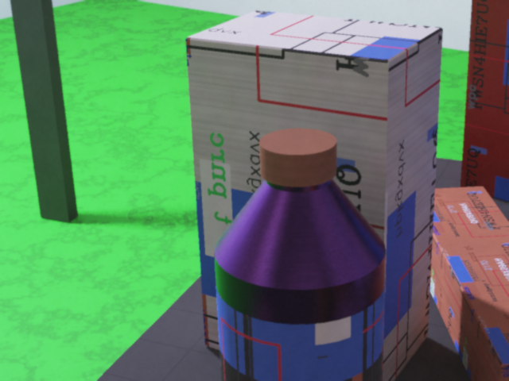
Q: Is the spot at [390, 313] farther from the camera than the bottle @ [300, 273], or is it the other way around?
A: spot at [390, 313]
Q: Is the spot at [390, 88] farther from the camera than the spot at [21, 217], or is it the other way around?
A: spot at [21, 217]
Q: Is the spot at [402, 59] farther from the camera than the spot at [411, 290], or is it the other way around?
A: spot at [411, 290]
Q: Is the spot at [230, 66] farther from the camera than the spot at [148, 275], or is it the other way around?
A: spot at [148, 275]
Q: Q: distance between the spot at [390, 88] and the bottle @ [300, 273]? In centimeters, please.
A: 9.7
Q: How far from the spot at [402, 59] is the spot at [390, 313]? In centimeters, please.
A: 12.4
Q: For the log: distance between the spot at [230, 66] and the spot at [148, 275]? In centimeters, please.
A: 148.6
